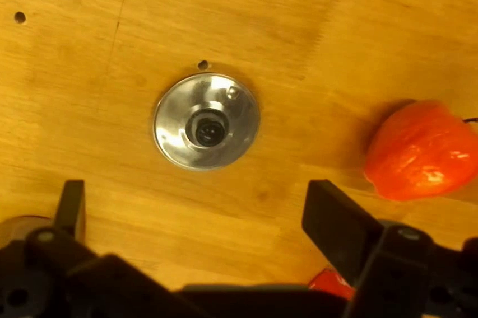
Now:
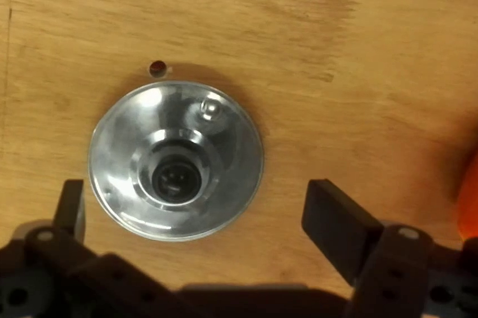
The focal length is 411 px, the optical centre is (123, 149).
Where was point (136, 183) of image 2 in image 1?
[183, 133]
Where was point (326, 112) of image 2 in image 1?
[298, 98]
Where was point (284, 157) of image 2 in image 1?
[271, 123]
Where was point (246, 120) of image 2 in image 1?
[252, 100]
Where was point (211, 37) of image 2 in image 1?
[237, 49]
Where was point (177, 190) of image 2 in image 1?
[209, 138]
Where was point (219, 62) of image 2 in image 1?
[240, 64]
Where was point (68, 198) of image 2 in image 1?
on the gripper
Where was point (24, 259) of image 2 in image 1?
on the gripper
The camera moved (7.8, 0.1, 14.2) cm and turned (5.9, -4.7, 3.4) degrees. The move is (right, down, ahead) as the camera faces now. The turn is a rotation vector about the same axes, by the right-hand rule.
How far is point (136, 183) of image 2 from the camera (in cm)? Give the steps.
In image 1: (183, 133)
Lens distortion: small
With the camera's turn undone = (183, 133) rotated by (-5.9, 4.7, -3.4) degrees = (218, 171)
Shift in x = 218 - 136 = 82 px
Pixels from centre = 218 - 123 = 95 px
Depth = (focal length * move right - pixels from centre * move ahead) / shift = (411 * 7.8 - 95 * 14.2) / 82 = (3205.8 - 1349) / 82 = 1856.8 / 82 = 22.6 cm
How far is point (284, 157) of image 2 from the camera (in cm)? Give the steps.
In image 1: (271, 123)
Lens distortion: small
With the camera's turn undone = (271, 123) rotated by (-5.9, 4.7, -3.4) degrees = (309, 155)
Shift in x = 309 - 284 = 25 px
Pixels from centre = 309 - 123 = 186 px
Depth = (focal length * move right - pixels from centre * move ahead) / shift = (411 * 7.8 - 186 * 14.2) / 25 = (3205.8 - 2641.2) / 25 = 564.6 / 25 = 22.6 cm
